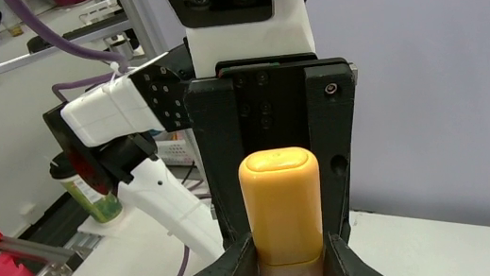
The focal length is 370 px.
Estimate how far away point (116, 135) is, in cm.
40.1
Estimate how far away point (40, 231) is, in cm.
228.7
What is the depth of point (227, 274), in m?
0.10
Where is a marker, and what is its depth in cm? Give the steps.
Pixel: (282, 207)
Edge pixels: (258, 261), (323, 252)
Size in the image = √((323 − 258)² + (261 − 252)²) = 66 px
Actual size ≈ 2.1 cm
Distance from the camera = focal length × actual size / size in the image = 370 × 2.1 / 66 = 11.8 cm
